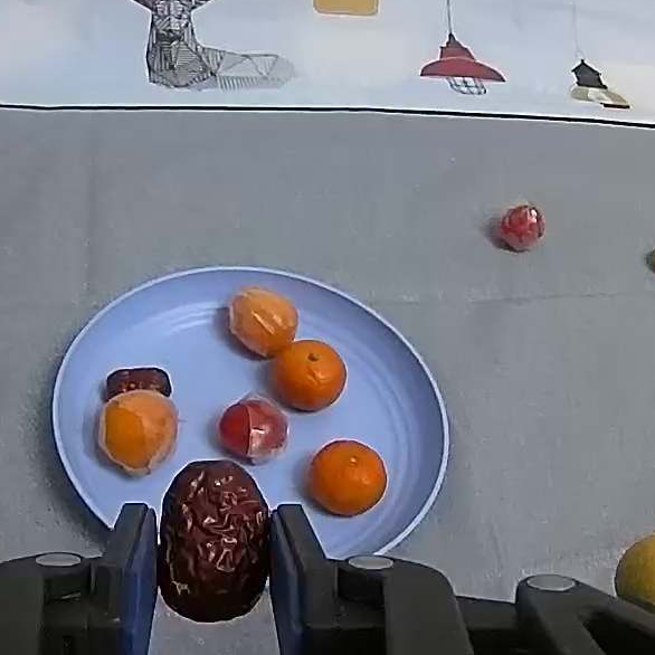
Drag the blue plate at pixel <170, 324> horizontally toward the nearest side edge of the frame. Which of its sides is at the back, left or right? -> Right.
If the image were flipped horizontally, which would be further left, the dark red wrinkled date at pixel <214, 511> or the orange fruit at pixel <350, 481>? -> The orange fruit.
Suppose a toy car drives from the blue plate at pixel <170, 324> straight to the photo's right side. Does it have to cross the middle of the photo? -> Yes.
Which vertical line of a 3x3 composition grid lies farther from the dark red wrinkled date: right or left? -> Right.
